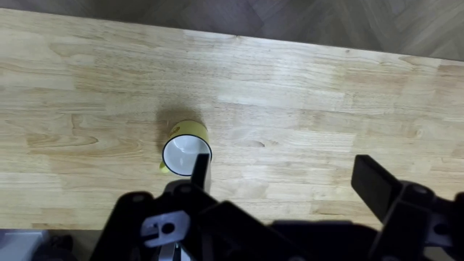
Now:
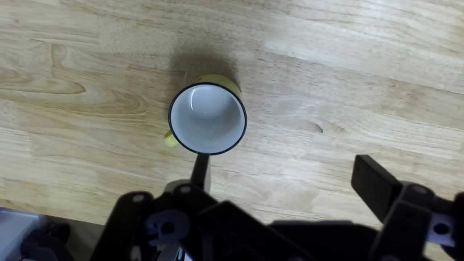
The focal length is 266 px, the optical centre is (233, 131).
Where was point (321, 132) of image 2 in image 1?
[263, 146]
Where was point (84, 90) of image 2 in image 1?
[97, 140]
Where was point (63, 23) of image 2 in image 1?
[79, 100]
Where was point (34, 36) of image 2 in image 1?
[58, 110]
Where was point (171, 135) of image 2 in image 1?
[164, 166]
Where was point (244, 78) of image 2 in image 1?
[208, 120]
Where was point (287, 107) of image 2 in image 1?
[238, 134]
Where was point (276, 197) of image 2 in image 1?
[240, 192]
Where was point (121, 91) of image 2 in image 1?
[124, 138]
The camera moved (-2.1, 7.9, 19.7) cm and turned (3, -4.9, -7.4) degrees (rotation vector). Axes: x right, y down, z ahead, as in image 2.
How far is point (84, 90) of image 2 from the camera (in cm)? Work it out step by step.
Match in image 1: (97, 140)
Lens distortion: small
Without the rotation = (97, 140) rotated by (-3, 4.9, 7.4) degrees = (123, 138)
Disparity in y = 138 - 90 = 48 px
Pixels from centre = 138 - 131 = 7 px
Depth = (focal length × move down - pixels from centre × move ahead) / disparity = (266 × 7.9 - 7 × 19.7) / 48 = (2101.4 - 137.9) / 48 = 1963.5 / 48 = 40.9 cm
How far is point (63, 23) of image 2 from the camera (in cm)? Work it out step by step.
Match in image 1: (79, 100)
Lens distortion: small
Without the rotation = (79, 100) rotated by (-3, 4.9, 7.4) degrees = (113, 98)
Disparity in y = 98 - 23 = 75 px
Pixels from centre = 98 - 131 = -33 px
Depth = (focal length × move down - pixels from centre × move ahead) / disparity = (266 × 7.9 - (-33) × 19.7) / 75 = (2101.4 - (-650.1)) / 75 = 2751.5 / 75 = 36.7 cm
